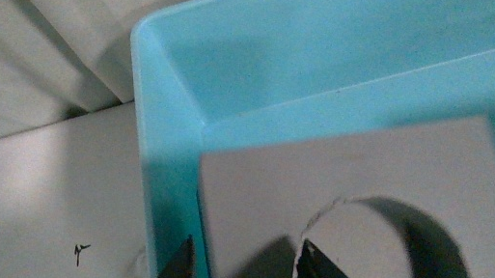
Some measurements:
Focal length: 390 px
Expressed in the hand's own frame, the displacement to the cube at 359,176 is 1.4 in to the right, 0.4 in up and 0.6 in forward.
